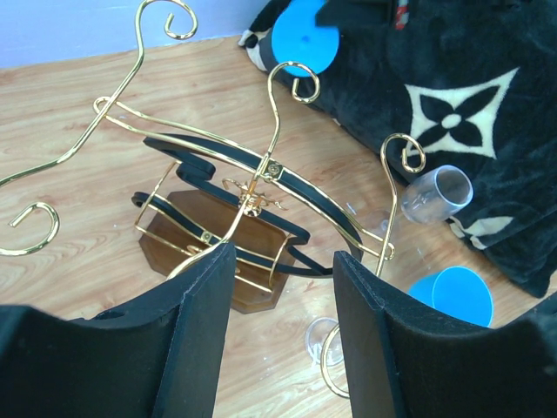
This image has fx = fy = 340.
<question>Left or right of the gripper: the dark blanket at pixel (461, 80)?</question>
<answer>Right.</answer>
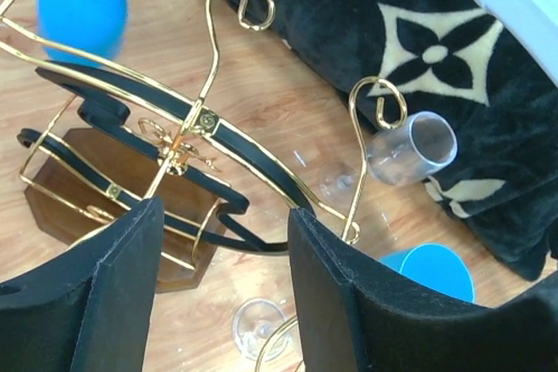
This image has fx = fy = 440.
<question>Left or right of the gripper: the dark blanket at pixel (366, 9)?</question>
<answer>Right.</answer>
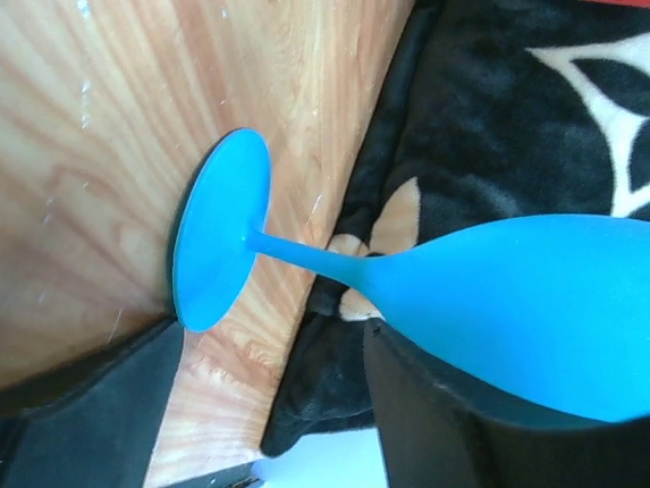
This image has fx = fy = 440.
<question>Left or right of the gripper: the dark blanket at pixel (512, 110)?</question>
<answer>Right.</answer>
